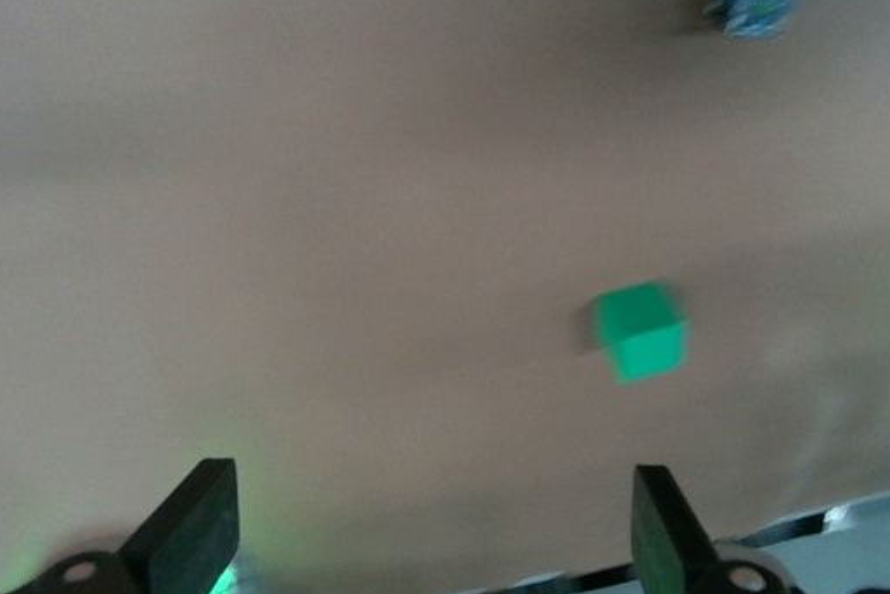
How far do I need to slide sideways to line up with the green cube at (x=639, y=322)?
Right by 5.2in.
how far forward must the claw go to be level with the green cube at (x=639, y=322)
13.4in.
